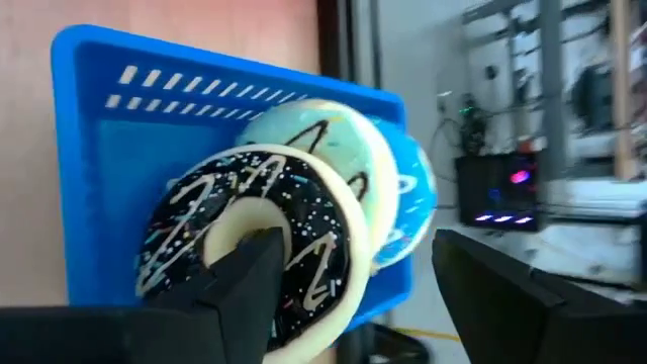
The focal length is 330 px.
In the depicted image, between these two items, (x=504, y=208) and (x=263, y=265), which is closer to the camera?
(x=263, y=265)

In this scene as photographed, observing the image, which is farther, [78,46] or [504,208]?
[504,208]

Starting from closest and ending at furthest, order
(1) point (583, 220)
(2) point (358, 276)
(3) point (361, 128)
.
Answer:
1. (2) point (358, 276)
2. (3) point (361, 128)
3. (1) point (583, 220)

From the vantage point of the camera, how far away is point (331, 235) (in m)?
0.103

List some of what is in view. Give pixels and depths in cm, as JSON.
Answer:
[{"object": "dark-iced donut", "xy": [302, 228], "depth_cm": 10.5}, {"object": "pale blue donut", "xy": [360, 152], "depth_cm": 12.9}, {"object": "blue basket", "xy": [101, 152], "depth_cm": 13.3}]

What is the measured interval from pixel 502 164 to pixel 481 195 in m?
0.233

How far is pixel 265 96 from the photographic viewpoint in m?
0.140

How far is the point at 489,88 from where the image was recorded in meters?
2.505

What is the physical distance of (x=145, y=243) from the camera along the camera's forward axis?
11.8 cm

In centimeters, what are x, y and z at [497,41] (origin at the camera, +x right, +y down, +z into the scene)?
(129.3, -106.7, 242.6)

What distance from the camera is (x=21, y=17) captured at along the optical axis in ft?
0.390

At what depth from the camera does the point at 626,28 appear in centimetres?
173.6

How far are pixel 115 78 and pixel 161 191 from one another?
2.29 inches

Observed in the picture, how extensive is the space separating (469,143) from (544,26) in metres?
0.813

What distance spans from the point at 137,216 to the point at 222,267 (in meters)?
0.089

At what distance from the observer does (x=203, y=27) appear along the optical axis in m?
0.165

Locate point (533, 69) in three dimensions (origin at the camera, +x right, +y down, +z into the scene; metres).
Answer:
(1.457, -0.808, 2.269)

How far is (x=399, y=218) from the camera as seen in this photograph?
147mm
